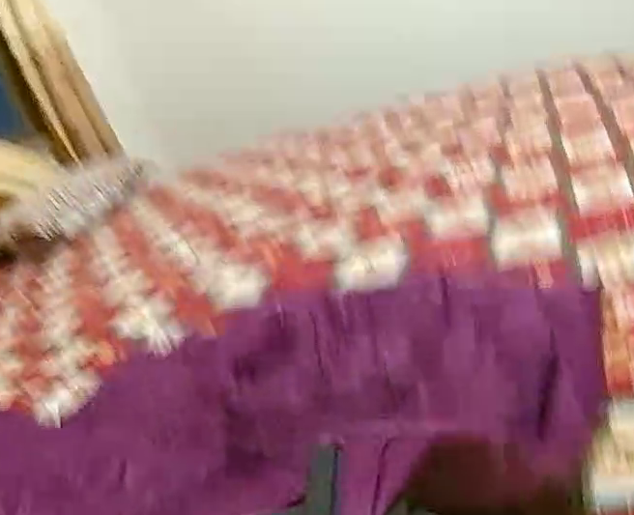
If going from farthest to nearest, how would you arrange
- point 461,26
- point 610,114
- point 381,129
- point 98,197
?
1. point 461,26
2. point 98,197
3. point 381,129
4. point 610,114

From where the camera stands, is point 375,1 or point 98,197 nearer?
point 98,197

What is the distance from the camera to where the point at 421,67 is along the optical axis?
2.289m

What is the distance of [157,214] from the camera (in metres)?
1.453

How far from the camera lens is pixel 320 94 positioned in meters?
2.427

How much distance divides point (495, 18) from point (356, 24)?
555 millimetres

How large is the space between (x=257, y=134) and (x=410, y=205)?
71.43 inches

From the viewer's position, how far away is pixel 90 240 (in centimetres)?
151.5

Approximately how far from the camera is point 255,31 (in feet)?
7.736

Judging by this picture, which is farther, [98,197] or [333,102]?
[333,102]

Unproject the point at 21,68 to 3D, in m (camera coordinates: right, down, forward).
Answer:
(-1.119, -0.738, 1.975)

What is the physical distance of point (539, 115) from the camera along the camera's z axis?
1041 mm

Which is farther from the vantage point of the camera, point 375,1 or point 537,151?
point 375,1

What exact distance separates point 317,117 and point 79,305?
166.3 centimetres

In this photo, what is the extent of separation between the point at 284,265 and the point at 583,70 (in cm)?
91.9

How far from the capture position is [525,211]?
69.2 centimetres

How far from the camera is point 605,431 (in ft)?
1.122

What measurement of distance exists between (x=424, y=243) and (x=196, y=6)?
206.2 cm

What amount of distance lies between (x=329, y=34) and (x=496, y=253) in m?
1.923

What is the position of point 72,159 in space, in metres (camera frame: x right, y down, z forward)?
(-0.936, -0.388, 2.127)

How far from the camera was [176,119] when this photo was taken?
2604 mm

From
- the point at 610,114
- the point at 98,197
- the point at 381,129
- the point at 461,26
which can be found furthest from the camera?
the point at 461,26

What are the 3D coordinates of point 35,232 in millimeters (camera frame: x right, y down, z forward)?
(-797, -85, 1548)
